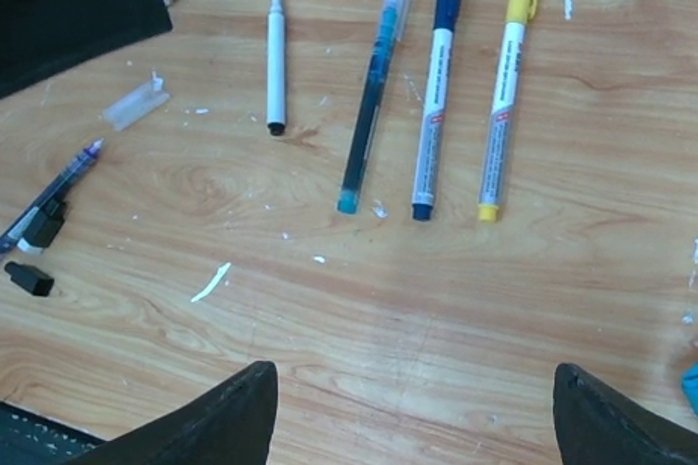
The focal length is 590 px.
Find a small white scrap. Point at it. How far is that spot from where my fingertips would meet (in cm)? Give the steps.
Where the fingertips would meet: at (393, 375), depth ≈ 14.9 cm
Small white scrap: at (148, 94), depth ≈ 36.3 cm
Ahead = object depth − fingertip depth = 36.3 − 14.9 = 21.4 cm
Right of the fingertips ≈ -16.2 cm
Down from the fingertips ≈ -14.7 cm
Total distance = √(ahead² + right² + down²) = √(21.4² + (-16.2)² + (-14.7)²) = 30.6 cm
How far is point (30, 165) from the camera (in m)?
0.397
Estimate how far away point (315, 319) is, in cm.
32.3
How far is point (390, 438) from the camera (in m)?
0.305
